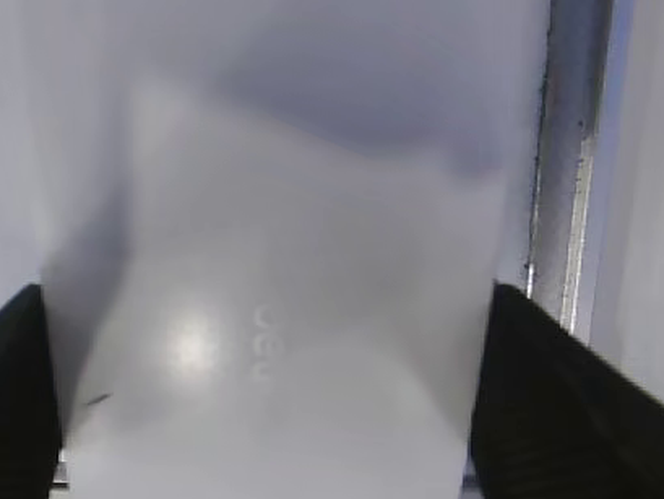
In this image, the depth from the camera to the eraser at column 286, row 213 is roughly 10.2 centimeters.
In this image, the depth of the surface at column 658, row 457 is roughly 7.9 centimeters.
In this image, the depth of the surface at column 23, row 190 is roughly 22.0 centimeters.
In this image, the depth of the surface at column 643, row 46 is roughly 20.3 centimeters.
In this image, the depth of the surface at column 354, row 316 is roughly 11.0 centimeters.
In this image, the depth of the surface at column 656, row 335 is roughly 24.8 centimeters.
